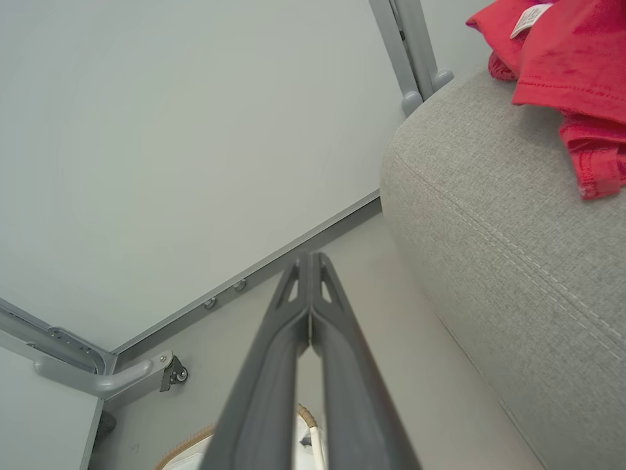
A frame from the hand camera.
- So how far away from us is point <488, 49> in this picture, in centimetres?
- 59.9 centimetres
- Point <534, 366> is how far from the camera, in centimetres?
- 20.0 centimetres
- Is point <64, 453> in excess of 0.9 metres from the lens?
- No
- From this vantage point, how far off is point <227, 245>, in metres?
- 0.712 metres
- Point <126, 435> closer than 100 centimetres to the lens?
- Yes
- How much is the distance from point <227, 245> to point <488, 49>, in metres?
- 0.648 metres
